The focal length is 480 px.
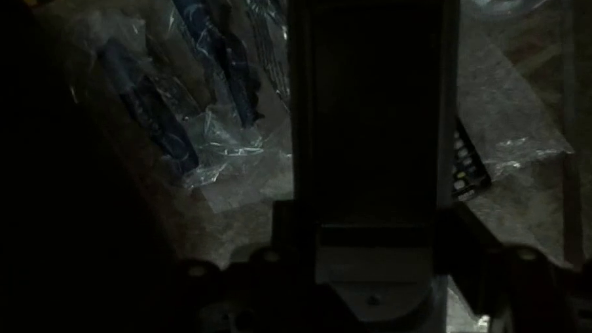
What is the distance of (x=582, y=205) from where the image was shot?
1.328 ft

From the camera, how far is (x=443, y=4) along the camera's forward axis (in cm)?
14.5

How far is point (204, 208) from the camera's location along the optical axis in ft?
1.51

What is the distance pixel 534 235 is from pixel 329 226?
1.107 feet

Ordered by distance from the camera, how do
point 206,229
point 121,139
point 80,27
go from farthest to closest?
point 206,229 > point 121,139 > point 80,27

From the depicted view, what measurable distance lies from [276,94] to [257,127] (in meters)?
0.03

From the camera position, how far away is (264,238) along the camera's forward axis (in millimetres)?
466

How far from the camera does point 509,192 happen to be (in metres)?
0.42

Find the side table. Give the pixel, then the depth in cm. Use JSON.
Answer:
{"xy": [539, 204], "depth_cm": 41.8}

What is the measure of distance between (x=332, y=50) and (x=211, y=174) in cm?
28.0

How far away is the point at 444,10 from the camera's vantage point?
146mm

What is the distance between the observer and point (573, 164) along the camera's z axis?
395 mm

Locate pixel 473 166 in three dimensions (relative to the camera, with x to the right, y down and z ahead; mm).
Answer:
(143, 0, 392)

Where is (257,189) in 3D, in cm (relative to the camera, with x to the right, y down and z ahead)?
(-3.7, 2.2, 44.5)

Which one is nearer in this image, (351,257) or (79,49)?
(351,257)

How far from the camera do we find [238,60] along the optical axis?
1.224ft

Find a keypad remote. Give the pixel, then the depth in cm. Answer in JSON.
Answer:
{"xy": [467, 167], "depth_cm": 39.2}

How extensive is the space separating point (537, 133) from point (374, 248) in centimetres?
28.3

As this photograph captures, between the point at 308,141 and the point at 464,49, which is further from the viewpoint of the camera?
the point at 464,49
